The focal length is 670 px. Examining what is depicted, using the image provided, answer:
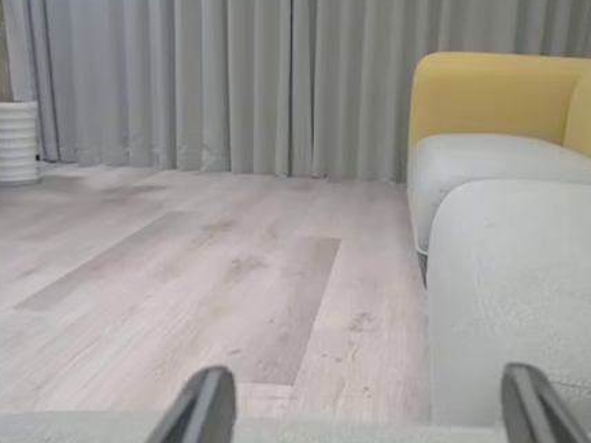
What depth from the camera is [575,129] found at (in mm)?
2508

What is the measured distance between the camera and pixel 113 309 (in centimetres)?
165.1

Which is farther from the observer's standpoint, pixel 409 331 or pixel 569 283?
pixel 409 331

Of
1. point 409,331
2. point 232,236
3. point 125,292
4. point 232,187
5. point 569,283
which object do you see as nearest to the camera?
point 569,283

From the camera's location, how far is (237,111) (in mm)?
3719

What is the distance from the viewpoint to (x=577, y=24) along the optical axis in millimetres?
3423

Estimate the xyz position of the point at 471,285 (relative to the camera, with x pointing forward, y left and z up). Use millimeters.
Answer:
(848, -226, -82)

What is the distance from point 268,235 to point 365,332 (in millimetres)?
965

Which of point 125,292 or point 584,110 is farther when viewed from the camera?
point 584,110

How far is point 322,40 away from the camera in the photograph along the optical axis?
141.81 inches

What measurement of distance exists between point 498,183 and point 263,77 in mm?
2372

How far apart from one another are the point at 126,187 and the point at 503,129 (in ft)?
5.64

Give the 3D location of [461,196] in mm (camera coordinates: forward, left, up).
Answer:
(1420, -351, 52)

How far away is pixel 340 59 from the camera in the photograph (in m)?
3.61

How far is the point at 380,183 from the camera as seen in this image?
363.1 cm

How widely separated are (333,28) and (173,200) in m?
1.29

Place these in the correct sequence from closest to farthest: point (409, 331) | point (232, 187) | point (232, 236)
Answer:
1. point (409, 331)
2. point (232, 236)
3. point (232, 187)

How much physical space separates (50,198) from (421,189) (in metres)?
1.67

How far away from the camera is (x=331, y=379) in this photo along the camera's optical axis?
1281 mm

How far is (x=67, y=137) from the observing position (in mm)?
3855

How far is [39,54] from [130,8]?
55.2 centimetres

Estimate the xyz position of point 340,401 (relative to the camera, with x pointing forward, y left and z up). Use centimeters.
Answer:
(118.8, -8.1, -32.6)
